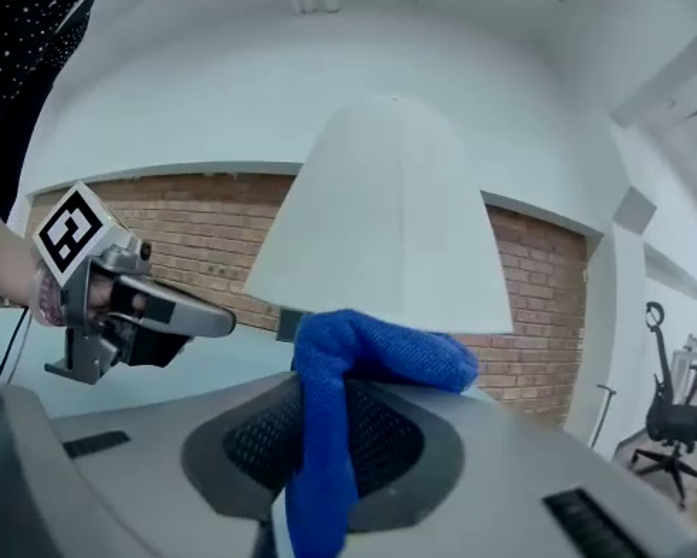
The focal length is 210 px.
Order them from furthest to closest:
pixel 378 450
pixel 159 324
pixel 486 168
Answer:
pixel 486 168
pixel 159 324
pixel 378 450

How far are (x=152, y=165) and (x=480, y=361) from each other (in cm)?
184.4

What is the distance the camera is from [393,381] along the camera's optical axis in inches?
3.93

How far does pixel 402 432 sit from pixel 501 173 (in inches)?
41.97

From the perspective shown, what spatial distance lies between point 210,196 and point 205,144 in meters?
0.259

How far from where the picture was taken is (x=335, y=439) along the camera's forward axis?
0.097m

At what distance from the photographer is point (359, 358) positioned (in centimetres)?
10.0

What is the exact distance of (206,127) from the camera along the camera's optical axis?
2.539 feet

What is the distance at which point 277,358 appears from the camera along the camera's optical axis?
21.97 inches

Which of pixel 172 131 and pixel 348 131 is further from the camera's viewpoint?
pixel 172 131

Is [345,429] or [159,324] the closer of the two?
[345,429]

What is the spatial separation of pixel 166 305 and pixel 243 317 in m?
0.795

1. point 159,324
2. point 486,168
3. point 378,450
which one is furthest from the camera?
point 486,168

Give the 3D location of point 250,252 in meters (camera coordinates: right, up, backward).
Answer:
(-0.427, 0.117, -0.871)

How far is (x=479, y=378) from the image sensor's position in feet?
2.722

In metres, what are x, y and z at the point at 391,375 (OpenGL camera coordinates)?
(0.021, -0.047, -0.099)

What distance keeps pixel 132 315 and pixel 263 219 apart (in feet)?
2.777

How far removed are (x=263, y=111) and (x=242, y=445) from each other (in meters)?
1.152

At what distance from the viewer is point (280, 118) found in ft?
2.543

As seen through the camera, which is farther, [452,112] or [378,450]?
[452,112]

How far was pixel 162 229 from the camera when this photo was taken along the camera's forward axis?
881 millimetres

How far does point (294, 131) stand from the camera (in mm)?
770

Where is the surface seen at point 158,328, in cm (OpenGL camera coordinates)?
(-14.7, -4.1, -12.9)
